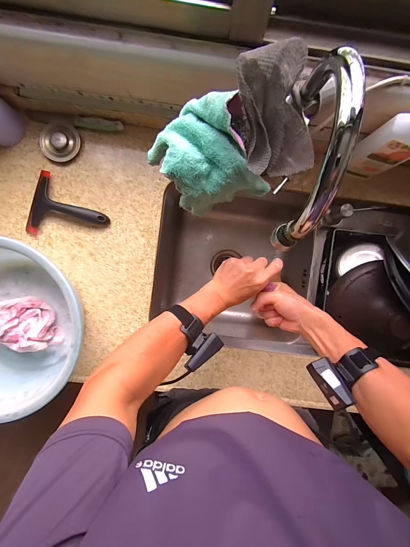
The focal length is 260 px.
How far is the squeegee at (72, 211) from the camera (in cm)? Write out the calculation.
Opposite edges: (27, 220), (110, 220)
Actual span ~ 17.9 cm
Span in the image = 110 - 27 = 83 px
Distance from the camera = focal length * actual span / span in the image = 260 * 17.9 / 83 = 56.1 cm
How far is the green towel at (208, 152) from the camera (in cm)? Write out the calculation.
Opposite edges: (191, 99), (226, 202)
Actual span ~ 15.5 cm
Span in the image = sqrt((226 - 191)**2 + (202 - 99)**2) = 109 px
Distance from the camera = focal length * actual span / span in the image = 260 * 15.5 / 109 = 37.0 cm
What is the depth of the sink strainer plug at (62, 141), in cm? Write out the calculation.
Opposite edges: (39, 143), (81, 143)
Actual span ~ 9.1 cm
Span in the image = 81 - 39 = 42 px
Distance from the camera = focal length * actual span / span in the image = 260 * 9.1 / 42 = 56.3 cm
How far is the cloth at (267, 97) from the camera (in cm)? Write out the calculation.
Opposite edges: (272, 42), (280, 176)
Actual span ~ 15.9 cm
Span in the image = sqrt((280 - 272)**2 + (176 - 42)**2) = 134 px
Distance from the camera = focal length * actual span / span in the image = 260 * 15.9 / 134 = 30.9 cm
